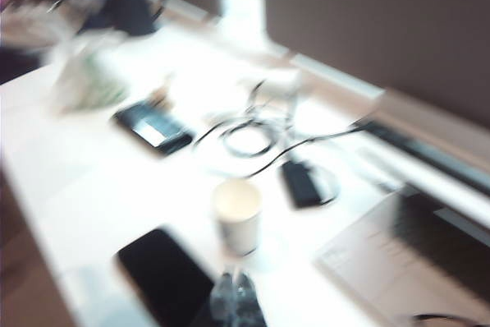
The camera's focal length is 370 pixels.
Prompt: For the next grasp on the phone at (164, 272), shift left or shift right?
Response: Left.

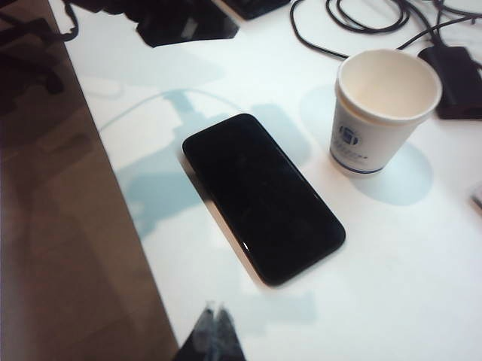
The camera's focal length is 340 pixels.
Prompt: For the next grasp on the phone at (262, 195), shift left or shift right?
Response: Right.

